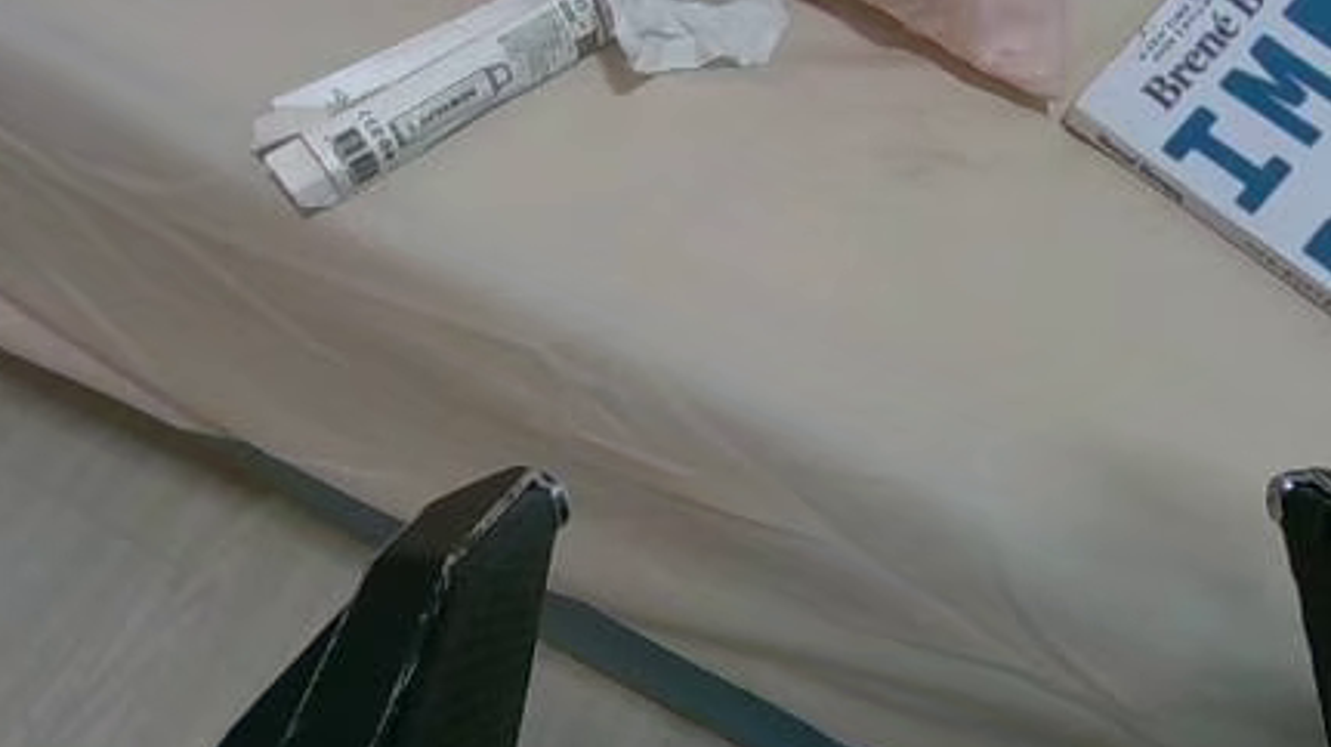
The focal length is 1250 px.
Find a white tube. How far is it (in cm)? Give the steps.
Pixel: (492, 54)
Opposite edges: (269, 170), (608, 12)
Size in pixels = √((608 − 269)² + (170 − 12)²) = 374 px
True size ≈ 12.7 cm
Depth = focal length × true size / size in pixels = 1250 × 12.7 / 374 = 42.4 cm
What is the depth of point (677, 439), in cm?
40.4
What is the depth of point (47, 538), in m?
0.769
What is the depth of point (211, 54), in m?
0.426
